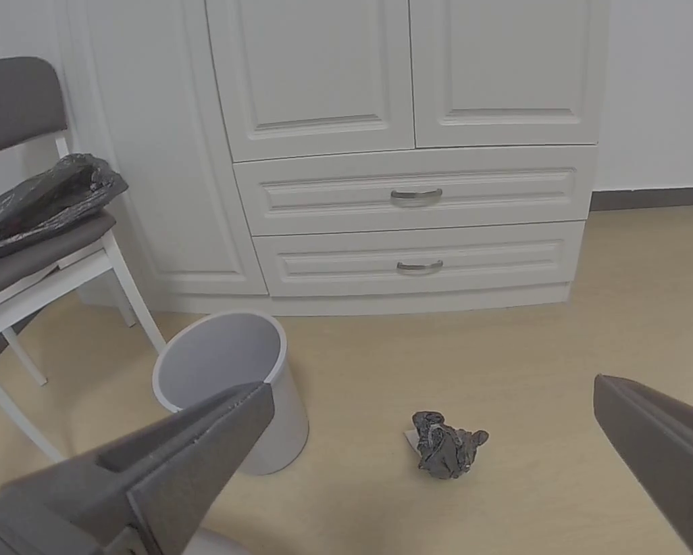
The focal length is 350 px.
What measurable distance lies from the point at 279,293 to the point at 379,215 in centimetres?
35.8

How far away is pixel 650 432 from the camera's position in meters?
0.058

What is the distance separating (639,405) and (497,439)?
25.44 inches

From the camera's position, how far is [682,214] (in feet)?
3.475

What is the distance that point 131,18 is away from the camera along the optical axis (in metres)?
0.580

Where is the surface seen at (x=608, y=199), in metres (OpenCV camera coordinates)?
(1.078, -0.292, 1.161)

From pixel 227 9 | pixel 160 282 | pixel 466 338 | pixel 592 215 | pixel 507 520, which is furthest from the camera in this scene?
pixel 592 215

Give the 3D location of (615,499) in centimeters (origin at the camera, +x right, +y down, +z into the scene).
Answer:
(42.5, 40.8, 44.4)

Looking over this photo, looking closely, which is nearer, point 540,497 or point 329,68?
point 540,497

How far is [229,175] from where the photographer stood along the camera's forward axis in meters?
0.763

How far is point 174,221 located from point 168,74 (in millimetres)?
359

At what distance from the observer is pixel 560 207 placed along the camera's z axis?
26.37 inches

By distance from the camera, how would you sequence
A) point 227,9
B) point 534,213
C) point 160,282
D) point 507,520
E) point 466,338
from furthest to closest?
point 160,282, point 466,338, point 534,213, point 227,9, point 507,520

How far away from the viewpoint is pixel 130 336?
1.017 metres

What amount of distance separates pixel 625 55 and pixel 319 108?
1.137 meters

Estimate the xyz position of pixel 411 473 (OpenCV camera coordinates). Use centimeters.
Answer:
(10.2, 35.7, 59.8)

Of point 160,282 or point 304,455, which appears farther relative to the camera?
point 160,282

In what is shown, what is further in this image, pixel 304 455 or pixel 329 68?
pixel 304 455

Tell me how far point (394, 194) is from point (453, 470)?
1.721 feet

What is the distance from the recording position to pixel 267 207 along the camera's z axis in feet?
2.612

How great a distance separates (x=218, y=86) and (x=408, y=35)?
397 millimetres

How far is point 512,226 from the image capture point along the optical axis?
2.364 ft

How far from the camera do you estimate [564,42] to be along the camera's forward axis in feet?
1.542
